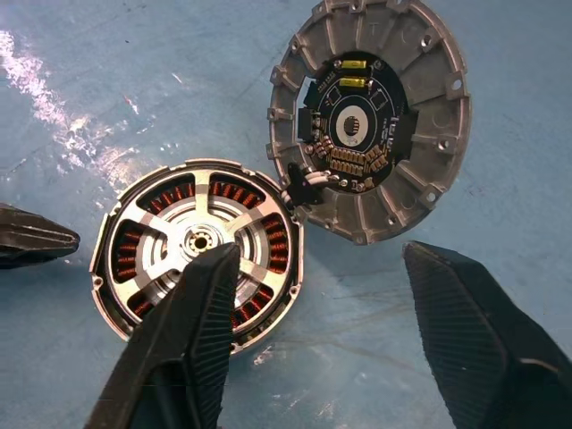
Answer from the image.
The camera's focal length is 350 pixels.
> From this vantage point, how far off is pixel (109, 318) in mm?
144 millimetres
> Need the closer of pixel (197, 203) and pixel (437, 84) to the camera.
Pixel (437, 84)
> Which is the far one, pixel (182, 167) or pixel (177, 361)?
Pixel (182, 167)
